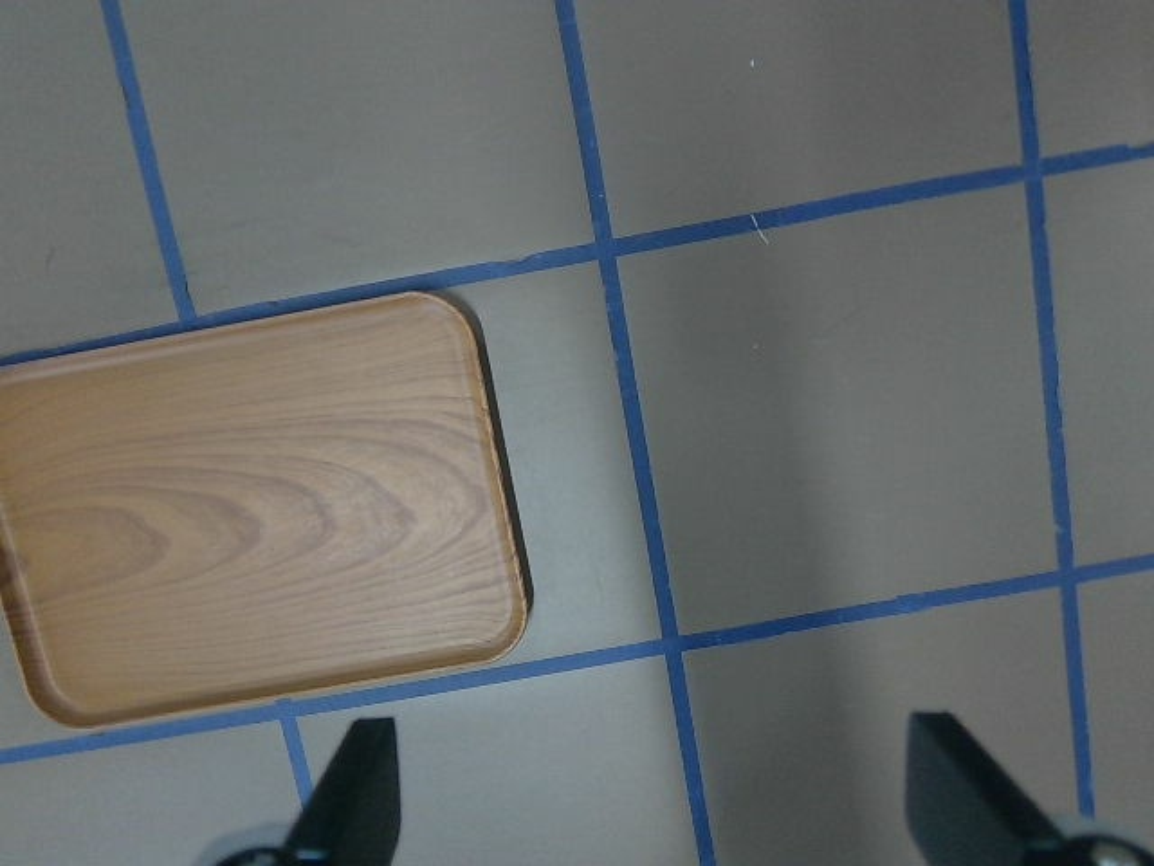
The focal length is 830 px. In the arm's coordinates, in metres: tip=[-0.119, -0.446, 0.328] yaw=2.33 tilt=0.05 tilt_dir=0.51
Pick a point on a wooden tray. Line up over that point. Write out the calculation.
Wooden tray: at (258, 509)
Where the gripper would land: (609, 448)
Error right in the picture ~ -0.208 m
Error up in the picture ~ -0.034 m
Picture right, in the arm's axes = (cos(yaw), sin(yaw)) = (cos(2.33), sin(2.33)) = (-0.688, 0.725)
Picture up, in the arm's axes = (-sin(yaw), cos(yaw)) = (-0.725, -0.688)
Move = error right * picture right + error up * picture up = -0.208 * (-0.688, 0.725) + (-0.034) * (-0.725, -0.688) = (0.168, -0.127) m
Target = tip + move = (-0.119, -0.446) + (0.168, -0.127) = (0.049, -0.573) m
Distance to move = sqrt(0.168**2 + (-0.127)**2) = 0.211 m
Lined up before the move (within 0.02 m)? 0.211 >= 0.02, so no
